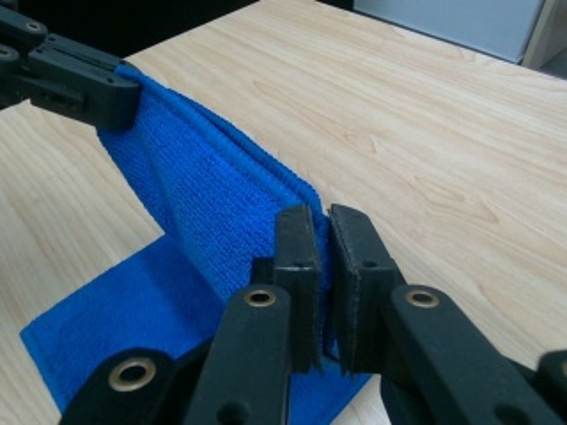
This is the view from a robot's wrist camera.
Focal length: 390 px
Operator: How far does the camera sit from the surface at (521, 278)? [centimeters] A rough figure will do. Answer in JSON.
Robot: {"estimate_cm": 22}
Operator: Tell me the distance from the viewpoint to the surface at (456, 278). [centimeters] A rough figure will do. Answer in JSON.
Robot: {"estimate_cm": 22}
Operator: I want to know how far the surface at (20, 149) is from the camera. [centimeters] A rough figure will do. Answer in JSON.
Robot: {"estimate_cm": 34}
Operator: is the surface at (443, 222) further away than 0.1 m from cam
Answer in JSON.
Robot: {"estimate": true}
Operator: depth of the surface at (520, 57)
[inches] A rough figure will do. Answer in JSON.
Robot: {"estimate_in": 51}
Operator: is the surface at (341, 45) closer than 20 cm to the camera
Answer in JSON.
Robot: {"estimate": false}
